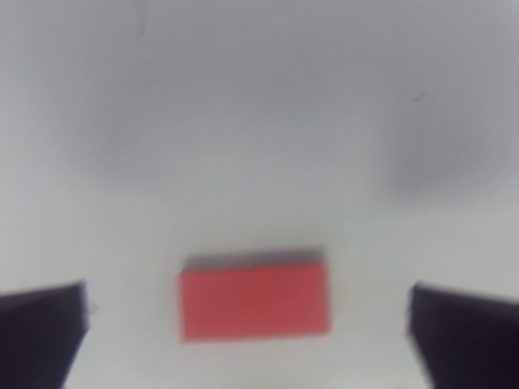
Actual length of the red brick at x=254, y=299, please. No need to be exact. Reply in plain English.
Around 41 mm long.
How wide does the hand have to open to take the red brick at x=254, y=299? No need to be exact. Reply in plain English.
About 20 mm across.
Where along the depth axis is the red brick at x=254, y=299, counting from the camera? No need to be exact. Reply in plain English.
151 mm or so.
